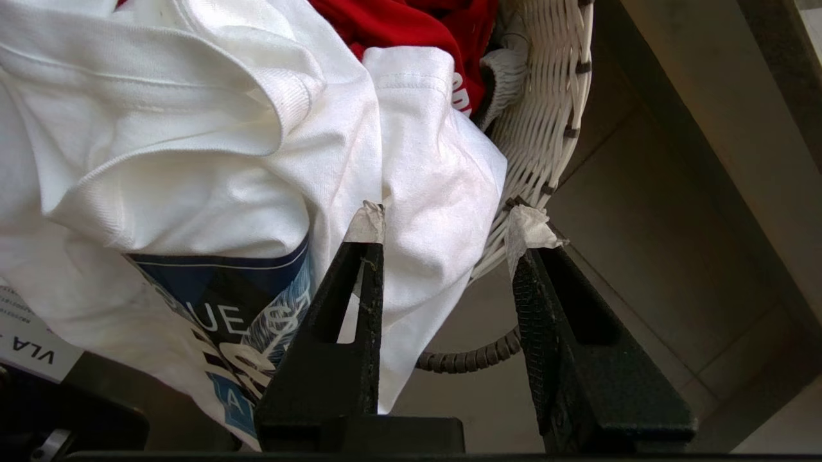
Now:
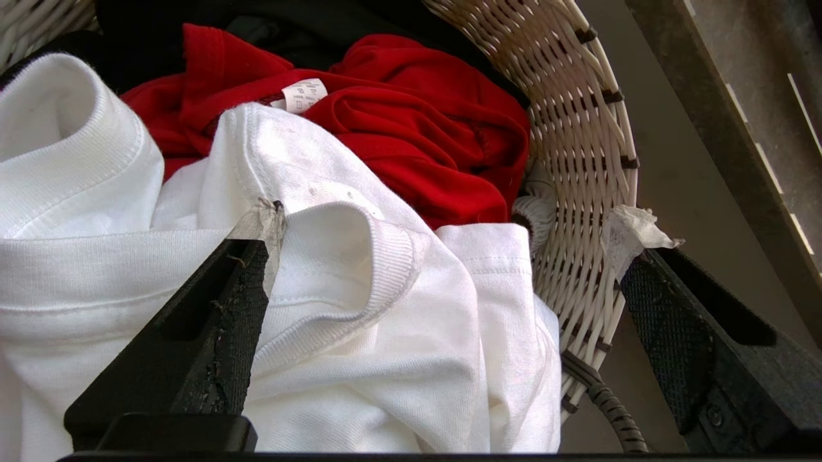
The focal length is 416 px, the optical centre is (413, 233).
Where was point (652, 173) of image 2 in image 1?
[691, 51]
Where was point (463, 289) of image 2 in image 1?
[360, 88]
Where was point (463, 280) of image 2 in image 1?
[363, 82]
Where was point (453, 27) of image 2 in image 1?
out of view
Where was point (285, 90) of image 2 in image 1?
out of view
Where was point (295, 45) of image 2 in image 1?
out of view
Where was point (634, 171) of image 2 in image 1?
[589, 8]
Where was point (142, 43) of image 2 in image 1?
out of view
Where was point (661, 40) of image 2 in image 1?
out of view
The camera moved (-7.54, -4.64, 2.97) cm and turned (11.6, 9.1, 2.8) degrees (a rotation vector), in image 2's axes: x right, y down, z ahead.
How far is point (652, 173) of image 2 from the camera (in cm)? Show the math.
Same point in image 1: (691, 51)
Lens distortion: small
Without the rotation = (691, 51) rotated by (-11.6, -9.1, -2.8) degrees = (585, 145)
Parallax in x = 585 - 652 = -67 px
Pixels from centre = 585 - 413 = 172 px
Depth = (focal length * move right - pixels from centre * move ahead) / parallax = (416 * (-7.54) - 172 * 2.97) / (-67) = (-3136.64 - 510.84) / (-67) = -3647.48 / (-67) = 54.4 cm
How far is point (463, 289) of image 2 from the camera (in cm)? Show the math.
Same point in image 1: (360, 88)
Lens distortion: small
Without the rotation = (360, 88) rotated by (-11.6, -9.1, -2.8) degrees = (290, 179)
Parallax in x = 290 - 463 = -173 px
Pixels from centre = 290 - 413 = -123 px
Depth = (focal length * move right - pixels from centre * move ahead) / parallax = (416 * (-7.54) - (-123) * 2.97) / (-173) = (-3136.64 - (-365.31)) / (-173) = -2771.33 / (-173) = 16.0 cm
